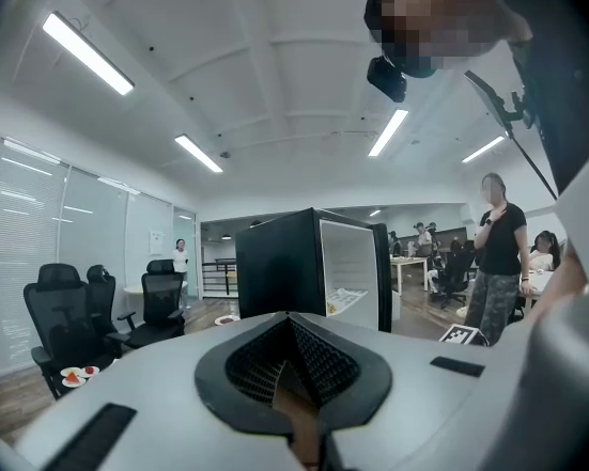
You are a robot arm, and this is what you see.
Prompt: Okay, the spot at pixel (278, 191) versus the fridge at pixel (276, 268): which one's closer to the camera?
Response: The fridge at pixel (276, 268) is nearer the lens.

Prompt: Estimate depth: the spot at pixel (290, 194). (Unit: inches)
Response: 149.8 in or so.

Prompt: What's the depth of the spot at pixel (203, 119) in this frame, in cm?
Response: Maybe 241.6 cm.

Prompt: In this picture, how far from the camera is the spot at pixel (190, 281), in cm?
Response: Depth: 366.4 cm.

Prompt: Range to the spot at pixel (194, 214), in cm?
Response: Its depth is about 389.0 cm.

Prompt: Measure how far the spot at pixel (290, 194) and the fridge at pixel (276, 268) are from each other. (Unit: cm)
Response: That's roughly 357.6 cm.

